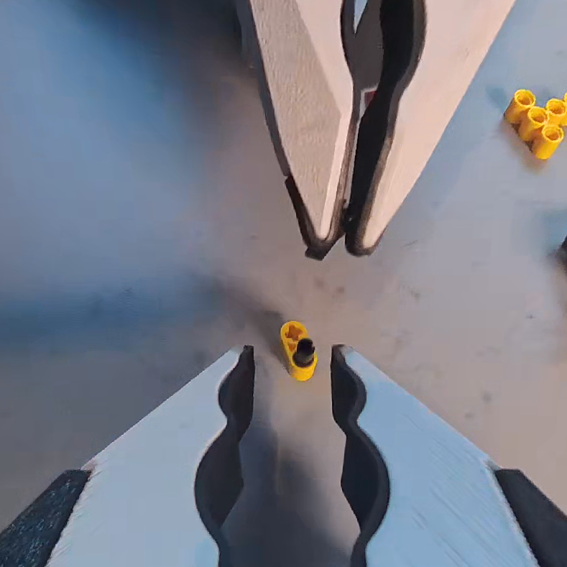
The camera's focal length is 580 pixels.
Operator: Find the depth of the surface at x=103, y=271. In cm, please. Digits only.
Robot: 17.7
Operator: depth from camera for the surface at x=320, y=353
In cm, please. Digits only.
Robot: 16.9
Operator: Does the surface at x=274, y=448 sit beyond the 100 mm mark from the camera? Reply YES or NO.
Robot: YES
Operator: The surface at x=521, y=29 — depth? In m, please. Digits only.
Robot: 0.241
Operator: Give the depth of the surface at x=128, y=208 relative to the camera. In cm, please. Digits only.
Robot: 18.9
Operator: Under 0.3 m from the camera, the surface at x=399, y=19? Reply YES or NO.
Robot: YES
